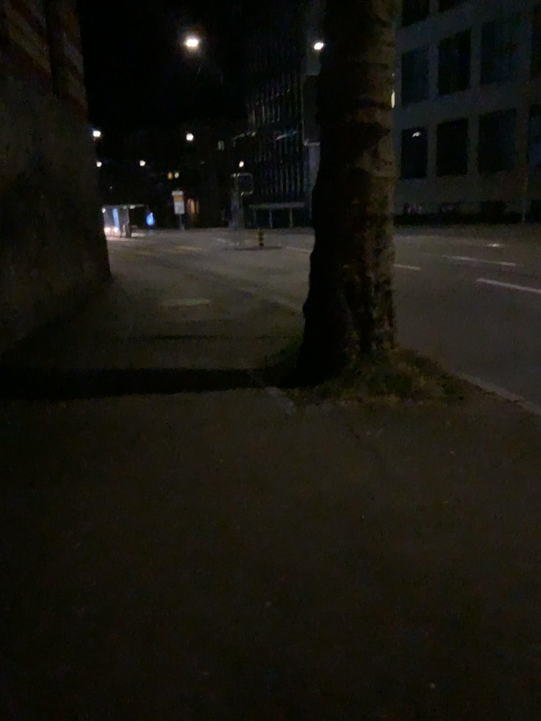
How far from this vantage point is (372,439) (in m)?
3.86

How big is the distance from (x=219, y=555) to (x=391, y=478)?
1.15 metres

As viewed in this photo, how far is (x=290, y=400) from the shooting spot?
15.1ft

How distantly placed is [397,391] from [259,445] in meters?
1.32

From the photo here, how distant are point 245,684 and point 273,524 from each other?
101cm

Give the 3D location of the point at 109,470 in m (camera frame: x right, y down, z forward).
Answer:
(-0.93, 0.69, 3.51)

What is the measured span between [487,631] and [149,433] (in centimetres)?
249

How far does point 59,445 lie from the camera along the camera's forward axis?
12.8ft

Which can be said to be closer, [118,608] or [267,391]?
[118,608]

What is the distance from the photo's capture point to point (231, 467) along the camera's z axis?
3529 millimetres

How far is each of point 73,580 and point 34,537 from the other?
45 centimetres

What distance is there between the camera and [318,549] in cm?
270

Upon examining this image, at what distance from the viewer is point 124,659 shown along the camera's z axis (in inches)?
80.9

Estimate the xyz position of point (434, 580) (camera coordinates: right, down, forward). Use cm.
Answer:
(67, 93, 247)

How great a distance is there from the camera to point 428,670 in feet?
6.54

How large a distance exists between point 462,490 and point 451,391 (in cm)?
156

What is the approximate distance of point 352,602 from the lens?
2.33 metres

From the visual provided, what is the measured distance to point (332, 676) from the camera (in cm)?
197

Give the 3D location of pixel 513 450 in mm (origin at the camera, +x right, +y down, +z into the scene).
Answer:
(1515, 610, 3752)
